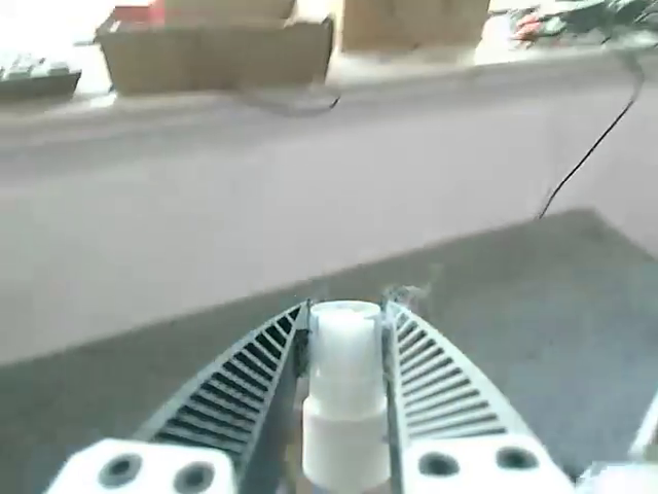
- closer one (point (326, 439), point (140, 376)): point (326, 439)
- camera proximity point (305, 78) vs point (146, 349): point (305, 78)
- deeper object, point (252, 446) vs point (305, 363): point (305, 363)
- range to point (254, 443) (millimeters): 85
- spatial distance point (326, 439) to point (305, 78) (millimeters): 341
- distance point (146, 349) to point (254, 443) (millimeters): 484
